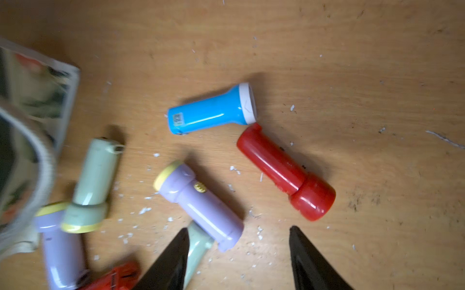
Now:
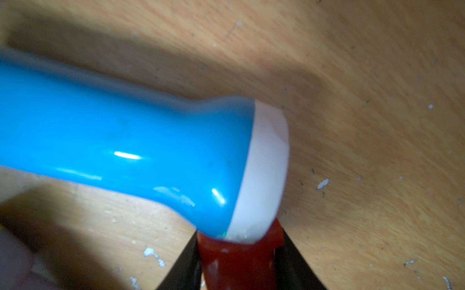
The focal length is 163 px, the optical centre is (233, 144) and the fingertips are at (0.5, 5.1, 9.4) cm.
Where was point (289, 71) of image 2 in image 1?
[254, 76]
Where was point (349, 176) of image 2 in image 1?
[303, 99]
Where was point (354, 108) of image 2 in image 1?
[286, 74]
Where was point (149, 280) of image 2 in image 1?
[236, 184]
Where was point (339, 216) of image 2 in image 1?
[311, 119]
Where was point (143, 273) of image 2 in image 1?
[232, 180]
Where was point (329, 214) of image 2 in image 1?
[305, 120]
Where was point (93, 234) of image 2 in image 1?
[210, 165]
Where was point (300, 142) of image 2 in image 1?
[272, 96]
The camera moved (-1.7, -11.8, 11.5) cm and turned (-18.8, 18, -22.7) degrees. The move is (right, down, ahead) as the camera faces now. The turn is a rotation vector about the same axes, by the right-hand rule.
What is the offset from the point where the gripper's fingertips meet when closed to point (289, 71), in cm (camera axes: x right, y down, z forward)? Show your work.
In image 1: (254, 76)
Lens distortion: small, but non-square pixels can throw off triangulation
Depth by eye ≈ 8.1 cm
Right of the camera ≈ 2.8 cm
Down from the camera ≈ -3.4 cm
From the fingertips = (right, down, depth) − fingertips = (2.8, -3.4, 8.1) − (0.5, 5.1, 9.4) = (2.3, -8.5, -1.3) cm
Is that point where the fingertips would close? no
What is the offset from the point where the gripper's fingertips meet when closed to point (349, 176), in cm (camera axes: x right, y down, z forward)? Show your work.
In image 1: (303, 99)
Lens distortion: small, but non-square pixels can throw off triangulation
Depth by eye ≈ 10.1 cm
Right of the camera = (x − centre x) × depth / focal length = (349 − 233) × 10.1 / 163 = 7.2 cm
Down from the camera = (y − centre y) × depth / focal length = (176 − 144) × 10.1 / 163 = 2.0 cm
From the fingertips = (right, down, depth) − fingertips = (7.2, 2.0, 10.1) − (0.5, 5.1, 9.4) = (6.7, -3.1, 0.7) cm
Is that point where the fingertips would close? no
